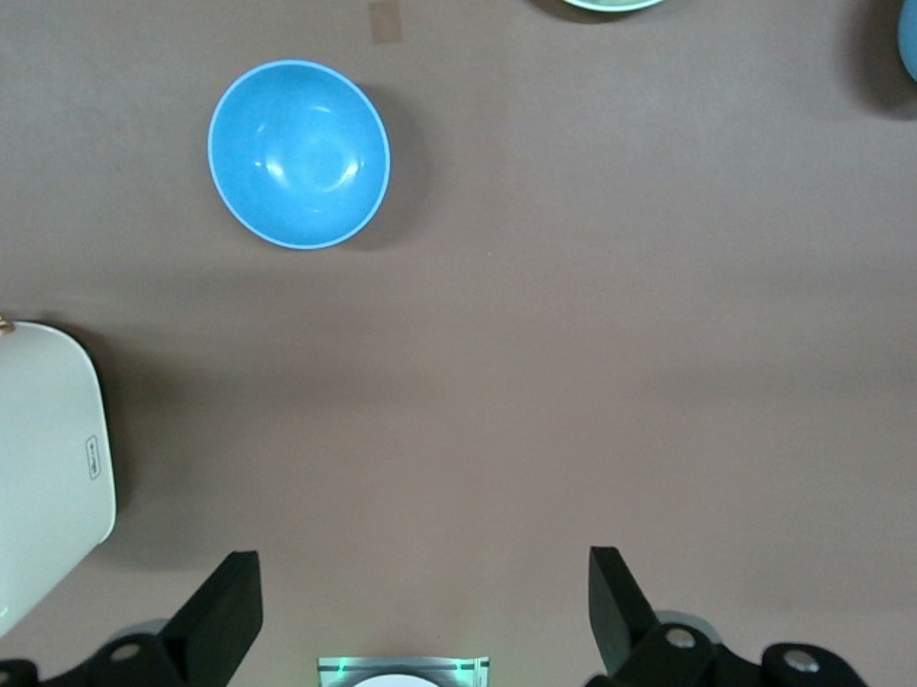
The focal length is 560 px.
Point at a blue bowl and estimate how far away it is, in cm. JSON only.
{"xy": [297, 143], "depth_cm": 44.6}
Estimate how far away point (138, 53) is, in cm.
43.5
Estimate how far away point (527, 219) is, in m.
0.48
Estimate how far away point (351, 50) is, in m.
0.44
